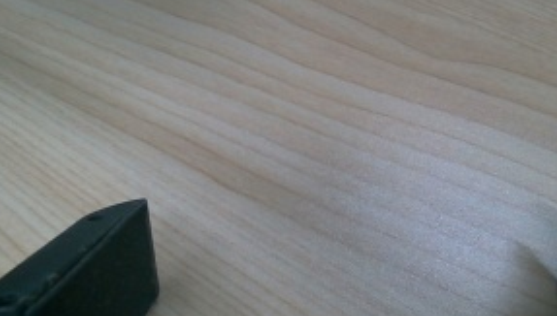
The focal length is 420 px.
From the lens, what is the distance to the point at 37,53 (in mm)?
138

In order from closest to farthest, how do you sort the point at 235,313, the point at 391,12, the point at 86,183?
1. the point at 235,313
2. the point at 86,183
3. the point at 391,12

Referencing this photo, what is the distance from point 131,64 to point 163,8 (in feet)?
0.081

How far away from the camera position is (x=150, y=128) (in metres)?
0.120

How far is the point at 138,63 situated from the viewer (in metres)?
0.133

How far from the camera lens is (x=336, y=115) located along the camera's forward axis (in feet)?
0.385

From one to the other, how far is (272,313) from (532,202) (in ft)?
0.228

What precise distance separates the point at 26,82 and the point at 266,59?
0.071 metres

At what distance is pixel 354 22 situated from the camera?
0.135m

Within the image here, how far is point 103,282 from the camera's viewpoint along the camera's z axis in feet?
0.221

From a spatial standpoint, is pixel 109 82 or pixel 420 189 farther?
pixel 109 82

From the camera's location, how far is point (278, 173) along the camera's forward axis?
0.110 meters

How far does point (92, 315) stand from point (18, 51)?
0.107 meters

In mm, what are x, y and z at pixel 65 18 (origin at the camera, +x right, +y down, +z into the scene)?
(-69, -45, 145)

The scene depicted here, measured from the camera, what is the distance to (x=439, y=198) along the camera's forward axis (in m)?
0.102

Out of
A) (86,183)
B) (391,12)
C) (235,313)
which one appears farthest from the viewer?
(391,12)

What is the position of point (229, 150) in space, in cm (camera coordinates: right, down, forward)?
(-1.3, -0.2, 11.5)

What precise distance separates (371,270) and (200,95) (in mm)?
69

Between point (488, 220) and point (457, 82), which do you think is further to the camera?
point (457, 82)

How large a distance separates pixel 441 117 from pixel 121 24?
104mm

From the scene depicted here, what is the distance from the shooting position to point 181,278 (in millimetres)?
98

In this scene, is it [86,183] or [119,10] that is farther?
[119,10]

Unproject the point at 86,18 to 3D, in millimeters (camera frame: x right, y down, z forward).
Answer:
(-62, -45, 145)
